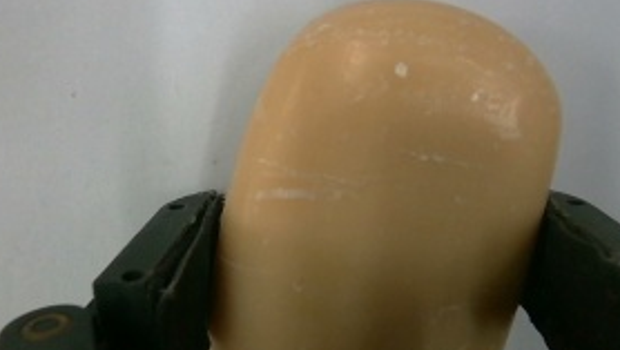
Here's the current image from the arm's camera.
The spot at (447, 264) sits 7.6 cm from the camera.
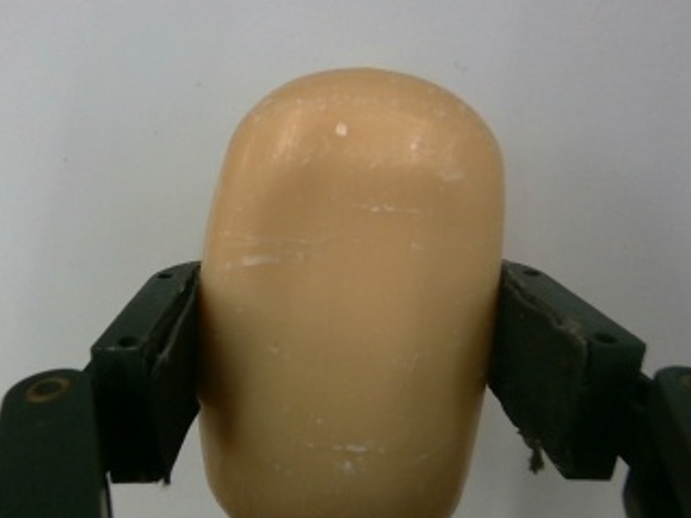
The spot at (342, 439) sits 8.2 cm from the camera.
